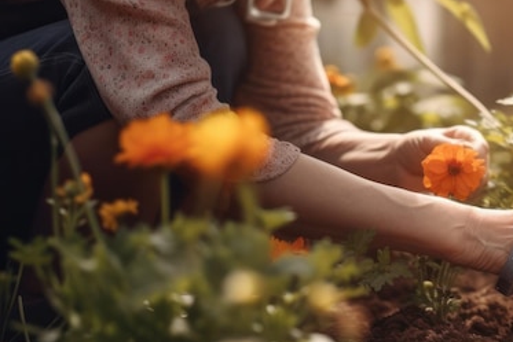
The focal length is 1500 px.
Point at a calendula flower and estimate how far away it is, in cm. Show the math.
Position in the image: (230, 144)
Opposite edges: (189, 160), (268, 129)
Size in pixels = √((268 − 189)² + (160 − 129)²) = 85 px
Physical size ≈ 4.9 cm
Distance = focal length × physical size / size in pixels = 1500 × 4.9 / 85 = 86.5 cm
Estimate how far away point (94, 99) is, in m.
1.197
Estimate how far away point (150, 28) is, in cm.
115.2
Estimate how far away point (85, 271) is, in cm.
89.3
